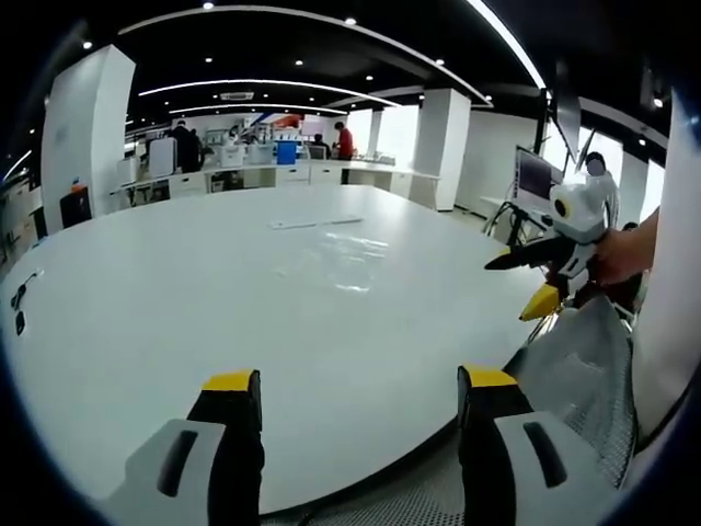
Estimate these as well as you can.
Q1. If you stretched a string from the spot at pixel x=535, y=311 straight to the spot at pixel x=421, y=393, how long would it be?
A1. 16 cm

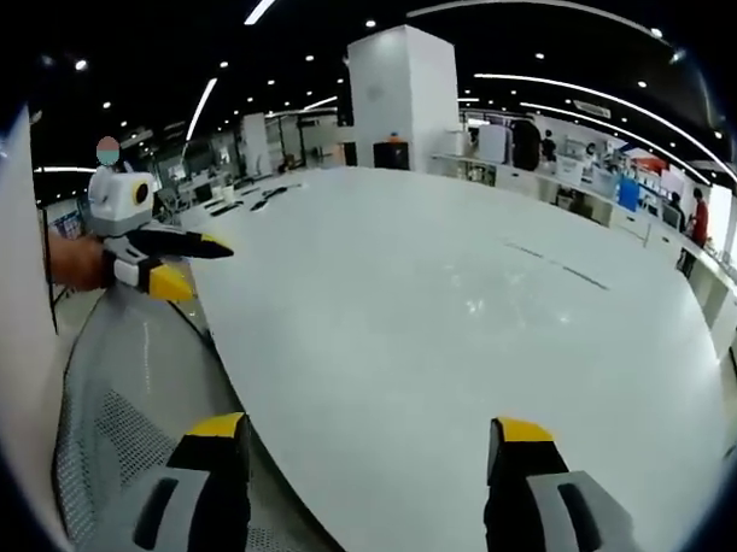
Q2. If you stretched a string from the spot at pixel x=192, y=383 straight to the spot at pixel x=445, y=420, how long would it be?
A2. 27 cm

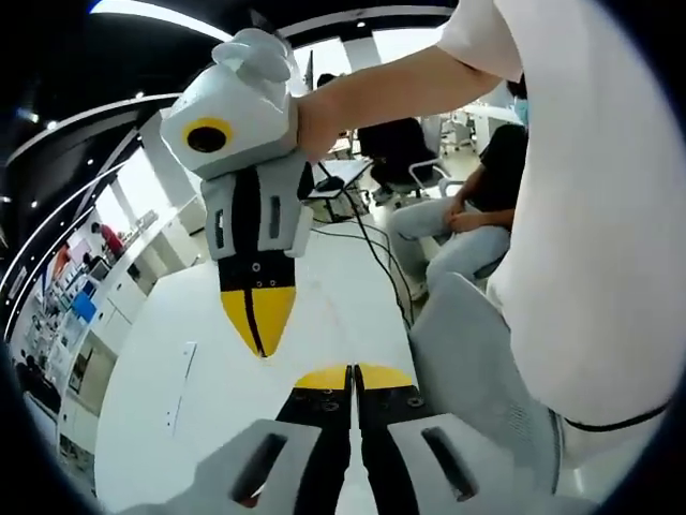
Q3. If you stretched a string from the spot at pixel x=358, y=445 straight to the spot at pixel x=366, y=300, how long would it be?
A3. 32 cm

